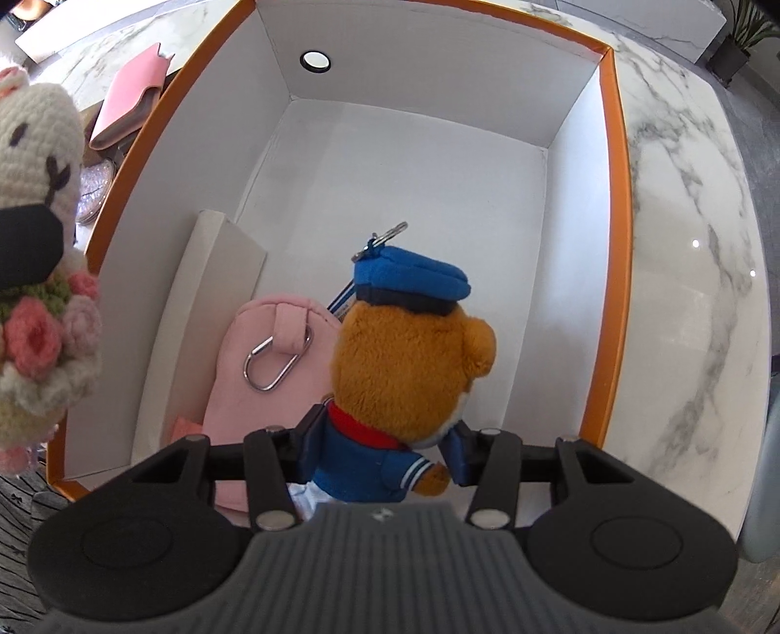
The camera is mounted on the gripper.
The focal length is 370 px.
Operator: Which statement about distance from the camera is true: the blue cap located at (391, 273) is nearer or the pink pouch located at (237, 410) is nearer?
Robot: the blue cap is nearer
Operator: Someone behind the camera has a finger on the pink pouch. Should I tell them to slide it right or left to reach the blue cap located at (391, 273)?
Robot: right
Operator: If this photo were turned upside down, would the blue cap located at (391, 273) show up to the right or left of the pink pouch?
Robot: left
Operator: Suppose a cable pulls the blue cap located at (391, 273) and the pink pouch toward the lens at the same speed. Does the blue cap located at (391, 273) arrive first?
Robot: yes
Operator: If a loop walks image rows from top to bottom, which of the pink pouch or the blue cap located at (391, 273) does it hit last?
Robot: the pink pouch
